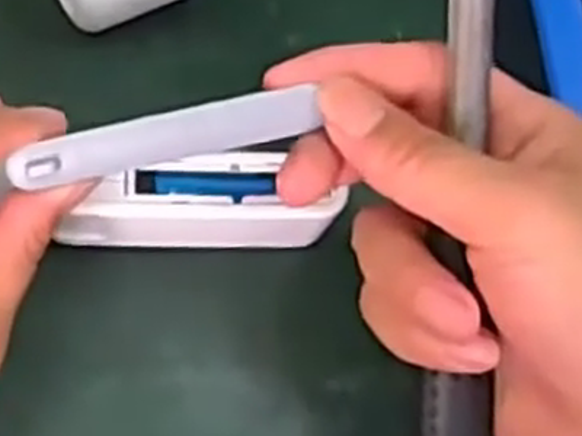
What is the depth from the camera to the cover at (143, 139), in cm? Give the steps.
Edge pixels: (5, 173), (319, 108)
Actual size parallel to the image plane ≈ 9.2 cm
Apparent size = √((319 - 5)² + (173 - 108)²) = 321 px
Focal length ≈ 1110 px
Distance from the camera = focal length · actual size / apparent size = 1110 · 9.2 / 321 = 31.8 cm
